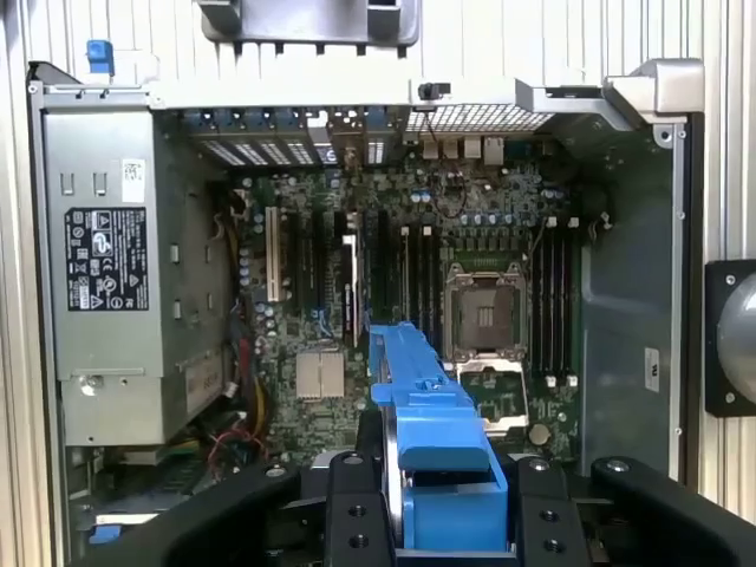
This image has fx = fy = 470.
Q: How long is the grey power box from one end to the other?
A. 4 centimetres
B. 12 centimetres
C. 21 centimetres
D. 7 centimetres
A: C
Q: Please compare the motherboard and the grey power box and say which is nearer to the camera.
A. the motherboard
B. the grey power box
A: B
